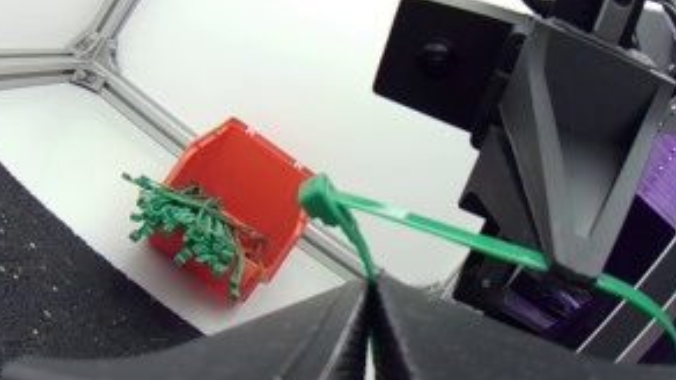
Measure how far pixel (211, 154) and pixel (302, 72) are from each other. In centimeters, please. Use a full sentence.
A string stretched from pixel (211, 154) to pixel (302, 72) would measure 21.2 cm.
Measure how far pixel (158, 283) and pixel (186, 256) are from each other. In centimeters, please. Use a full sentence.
A string stretched from pixel (158, 283) to pixel (186, 256) would measure 11.3 cm.
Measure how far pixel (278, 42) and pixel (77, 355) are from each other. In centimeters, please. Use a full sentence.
A string stretched from pixel (278, 42) to pixel (77, 355) would measure 57.3 cm.
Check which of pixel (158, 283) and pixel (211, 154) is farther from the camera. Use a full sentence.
Checking pixel (158, 283) against pixel (211, 154), the farther from the camera turns out to be pixel (211, 154).
